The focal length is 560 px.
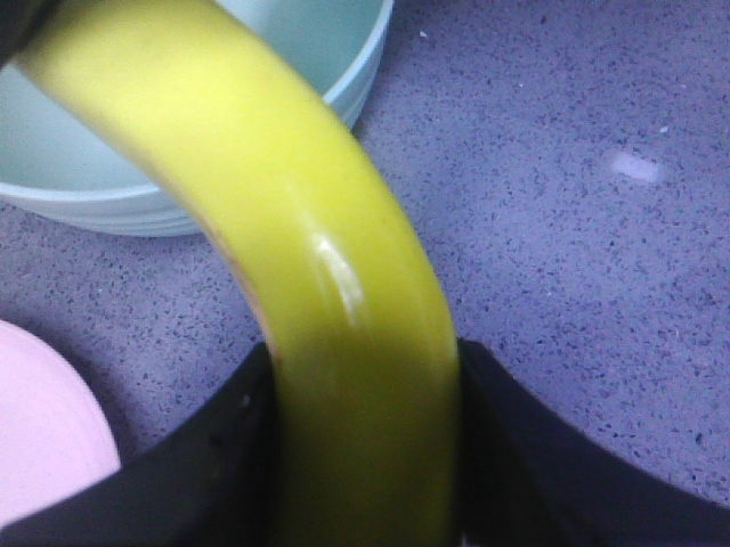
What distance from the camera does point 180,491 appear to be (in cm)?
6.5

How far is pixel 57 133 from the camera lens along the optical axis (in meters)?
0.26

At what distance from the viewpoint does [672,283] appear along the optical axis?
256 millimetres

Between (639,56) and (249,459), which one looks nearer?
(249,459)

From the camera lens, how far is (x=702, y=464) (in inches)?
8.87

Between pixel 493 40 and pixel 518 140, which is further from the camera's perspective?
pixel 493 40

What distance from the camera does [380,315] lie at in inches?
3.60

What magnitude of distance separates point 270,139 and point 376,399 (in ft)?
0.15

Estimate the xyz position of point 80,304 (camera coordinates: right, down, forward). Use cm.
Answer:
(-13.1, 2.5, 26.0)

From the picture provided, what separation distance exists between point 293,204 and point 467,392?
44 mm

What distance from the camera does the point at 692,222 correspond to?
26.8 centimetres

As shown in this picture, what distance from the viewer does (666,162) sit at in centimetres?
28.2

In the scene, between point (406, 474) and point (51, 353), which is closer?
point (406, 474)

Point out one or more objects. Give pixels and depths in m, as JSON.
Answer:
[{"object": "banana", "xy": [286, 205], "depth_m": 0.090}]

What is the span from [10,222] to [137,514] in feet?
0.87

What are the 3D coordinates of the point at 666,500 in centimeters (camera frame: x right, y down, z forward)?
(3.4, 2.9, 6.5)

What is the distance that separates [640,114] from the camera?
0.970 feet

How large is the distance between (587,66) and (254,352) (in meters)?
0.28
